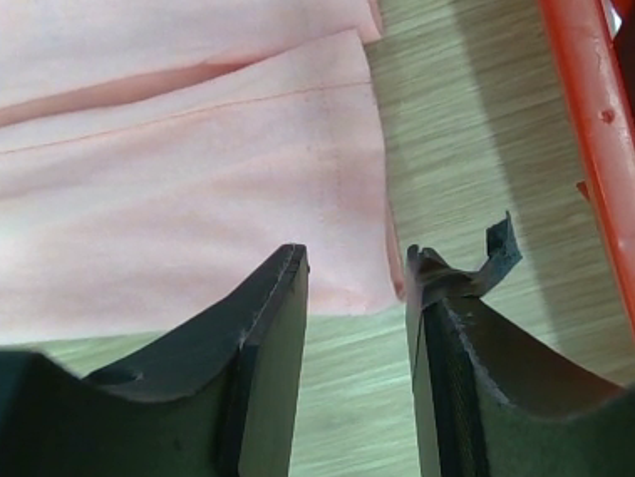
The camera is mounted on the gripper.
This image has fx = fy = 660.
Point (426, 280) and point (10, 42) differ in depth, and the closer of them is point (426, 280).
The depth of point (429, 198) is 25 centimeters.
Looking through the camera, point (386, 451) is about 28 centimeters away.
